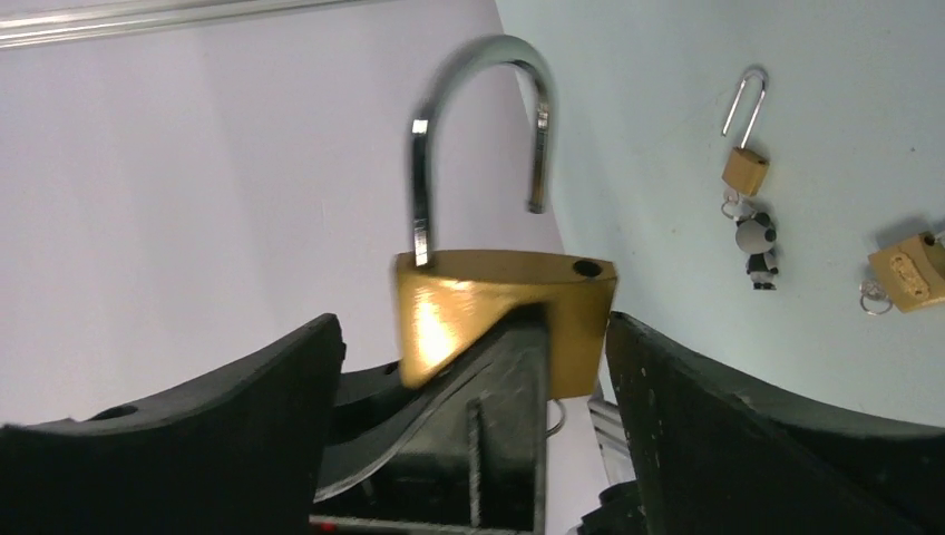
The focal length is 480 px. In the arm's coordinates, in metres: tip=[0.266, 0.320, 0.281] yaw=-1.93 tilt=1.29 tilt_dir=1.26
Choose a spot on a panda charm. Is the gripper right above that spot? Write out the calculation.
Panda charm: at (758, 239)
Spot straight below the gripper: (474, 324)
Gap right in the image ≈ -0.086 m (measured in the arm's xy plane; from this camera angle, the point appears right of the landing spot)
Gap up in the image ≈ -0.136 m (measured in the arm's xy plane; from this camera angle, the point appears above the landing spot)
Image right, in the arm's axes = (cos(yaw), sin(yaw)) = (cos(-1.93), sin(-1.93)) = (-0.352, -0.936)
Image up, in the arm's axes = (-sin(yaw), cos(yaw)) = (0.936, -0.352)
Move = gap right · image right + gap up · image up = -0.086 · (-0.352, -0.936) + (-0.136) · (0.936, -0.352) = (-0.097, 0.128) m
Target = tip + move = (0.266, 0.320) + (-0.097, 0.128) = (0.169, 0.448) m
Length of the move = √((-0.097)² + 0.128²) = 0.161 m
Lined up (within 0.02 m)? 0.161 ≥ 0.02, so no
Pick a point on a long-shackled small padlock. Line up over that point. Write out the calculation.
Long-shackled small padlock: at (746, 167)
Spot straight below the gripper: (474, 324)
Gap right in the image ≈ -0.125 m (measured in the arm's xy plane; from this camera angle, the point appears right of the landing spot)
Gap up in the image ≈ -0.102 m (measured in the arm's xy plane; from this camera angle, the point appears above the landing spot)
Image right, in the arm's axes = (cos(yaw), sin(yaw)) = (cos(-1.93), sin(-1.93)) = (-0.352, -0.936)
Image up, in the arm's axes = (-sin(yaw), cos(yaw)) = (0.936, -0.352)
Move = gap right · image right + gap up · image up = -0.125 · (-0.352, -0.936) + (-0.102) · (0.936, -0.352) = (-0.051, 0.153) m
Target = tip + move = (0.266, 0.320) + (-0.051, 0.153) = (0.215, 0.473) m
Length of the move = √((-0.051)² + 0.153²) = 0.161 m
Already lined up (within 0.02 m)? 0.161 ≥ 0.02, so no
